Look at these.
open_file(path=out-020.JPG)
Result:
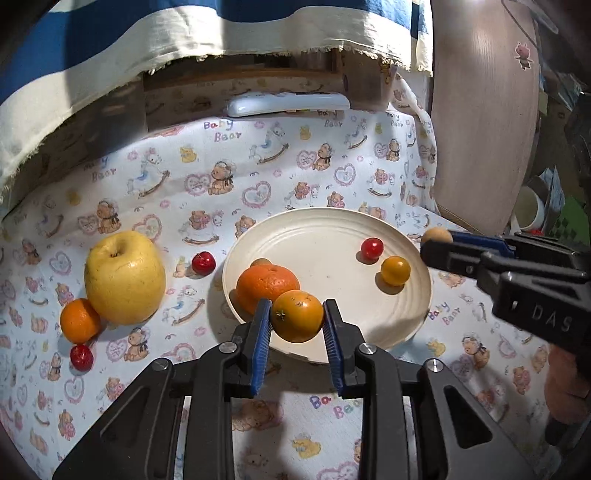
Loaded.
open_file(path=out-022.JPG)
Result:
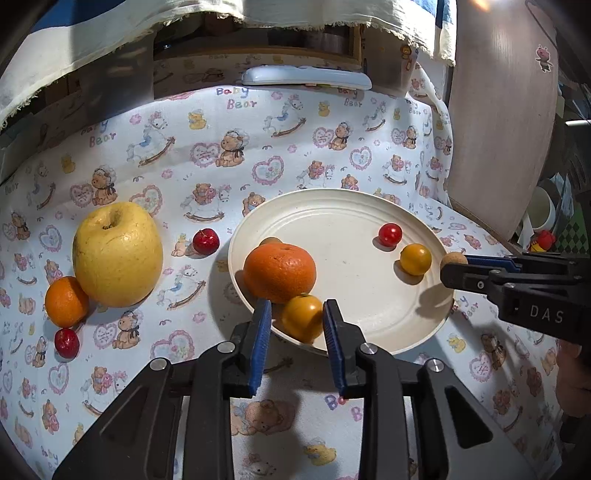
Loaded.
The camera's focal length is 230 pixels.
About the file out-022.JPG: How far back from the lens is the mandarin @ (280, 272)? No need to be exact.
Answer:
About 0.14 m.
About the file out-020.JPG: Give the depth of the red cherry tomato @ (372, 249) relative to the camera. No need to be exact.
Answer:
About 0.23 m.
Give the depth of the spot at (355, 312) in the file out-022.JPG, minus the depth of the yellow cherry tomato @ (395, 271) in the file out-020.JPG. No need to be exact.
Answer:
-0.04 m.
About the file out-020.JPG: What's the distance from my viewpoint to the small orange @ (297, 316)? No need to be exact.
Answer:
About 0.10 m.
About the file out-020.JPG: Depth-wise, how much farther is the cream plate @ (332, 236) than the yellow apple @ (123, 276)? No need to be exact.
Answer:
About 0.12 m.
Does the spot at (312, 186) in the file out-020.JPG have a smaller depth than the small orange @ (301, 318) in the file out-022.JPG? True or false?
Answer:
False.
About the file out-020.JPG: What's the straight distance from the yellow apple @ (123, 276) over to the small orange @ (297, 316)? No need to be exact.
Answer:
About 0.15 m.
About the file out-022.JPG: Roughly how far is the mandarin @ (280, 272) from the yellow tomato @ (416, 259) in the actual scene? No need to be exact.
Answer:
About 0.12 m.
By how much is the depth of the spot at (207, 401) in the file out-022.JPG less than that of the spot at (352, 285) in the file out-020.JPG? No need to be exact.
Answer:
0.16 m.
